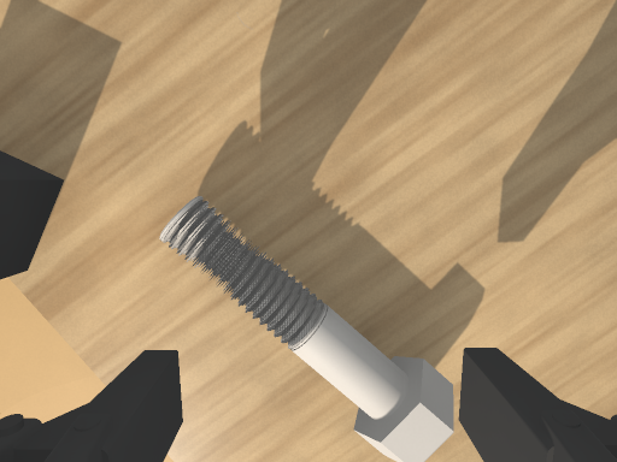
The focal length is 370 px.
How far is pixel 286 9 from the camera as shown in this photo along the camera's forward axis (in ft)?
0.42

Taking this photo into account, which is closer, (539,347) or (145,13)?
(145,13)

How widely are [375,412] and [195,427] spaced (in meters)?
0.07

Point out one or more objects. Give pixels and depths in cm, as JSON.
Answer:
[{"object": "bolt", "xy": [323, 339], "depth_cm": 11.9}]

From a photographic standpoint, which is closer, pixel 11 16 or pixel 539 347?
pixel 11 16

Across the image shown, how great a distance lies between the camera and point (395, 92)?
13.4 centimetres

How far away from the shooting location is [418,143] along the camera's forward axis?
0.14m

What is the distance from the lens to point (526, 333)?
0.15 metres

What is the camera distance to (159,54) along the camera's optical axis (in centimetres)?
12.9

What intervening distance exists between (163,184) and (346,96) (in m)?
0.07

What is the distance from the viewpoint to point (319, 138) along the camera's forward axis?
0.14 m

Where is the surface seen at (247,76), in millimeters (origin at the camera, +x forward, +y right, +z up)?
(131, -21, 54)

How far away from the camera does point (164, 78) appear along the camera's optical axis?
0.428 feet

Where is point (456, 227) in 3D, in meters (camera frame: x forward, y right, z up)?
(0.141, 0.056, 0.001)

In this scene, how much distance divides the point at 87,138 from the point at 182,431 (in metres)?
0.12

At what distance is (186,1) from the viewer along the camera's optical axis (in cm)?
12.7

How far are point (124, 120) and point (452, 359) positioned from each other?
15.2 centimetres
